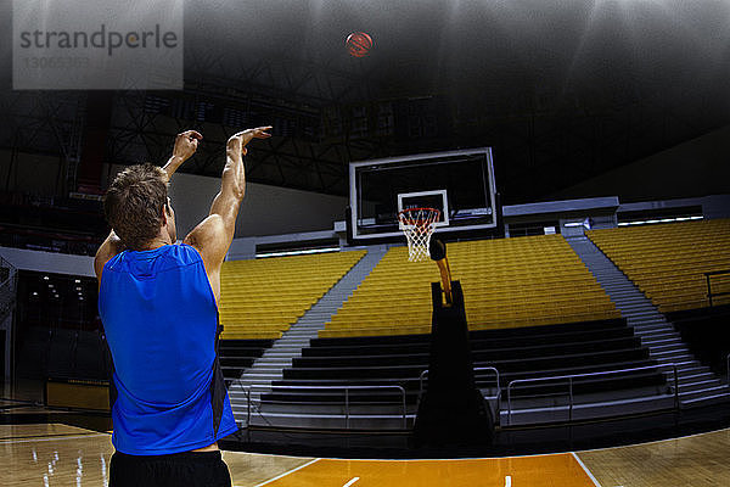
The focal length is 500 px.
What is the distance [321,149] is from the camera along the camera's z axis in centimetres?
1953

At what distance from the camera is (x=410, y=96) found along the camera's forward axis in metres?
15.7

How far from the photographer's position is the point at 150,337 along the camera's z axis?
108cm

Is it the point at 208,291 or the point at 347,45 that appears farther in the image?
the point at 347,45

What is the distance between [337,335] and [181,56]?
31.6 feet

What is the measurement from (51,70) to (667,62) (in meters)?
17.7

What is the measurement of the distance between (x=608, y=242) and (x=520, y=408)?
9298 mm

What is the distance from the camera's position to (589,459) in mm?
4953

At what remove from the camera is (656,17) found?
41.1ft

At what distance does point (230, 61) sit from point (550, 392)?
1282 cm

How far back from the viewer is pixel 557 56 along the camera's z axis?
14.3 meters

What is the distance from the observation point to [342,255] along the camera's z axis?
17.6 metres

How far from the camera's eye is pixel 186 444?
111 centimetres

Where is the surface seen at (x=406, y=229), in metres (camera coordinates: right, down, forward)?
(0.83, -0.28, 9.82)

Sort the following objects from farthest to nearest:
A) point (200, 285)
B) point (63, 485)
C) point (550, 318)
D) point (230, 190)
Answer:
point (550, 318)
point (63, 485)
point (230, 190)
point (200, 285)

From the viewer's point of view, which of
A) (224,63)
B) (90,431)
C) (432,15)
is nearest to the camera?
(90,431)

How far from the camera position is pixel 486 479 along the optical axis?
14.4ft

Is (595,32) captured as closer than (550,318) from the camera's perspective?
No

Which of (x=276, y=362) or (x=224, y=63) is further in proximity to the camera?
(x=224, y=63)

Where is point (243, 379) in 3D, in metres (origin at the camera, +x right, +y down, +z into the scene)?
(-2.43, 2.73, 10.01)

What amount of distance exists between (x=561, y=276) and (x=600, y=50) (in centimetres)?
658

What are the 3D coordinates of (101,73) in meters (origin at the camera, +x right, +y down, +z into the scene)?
(-7.71, -4.97, 14.57)

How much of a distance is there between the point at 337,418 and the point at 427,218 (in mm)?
4320
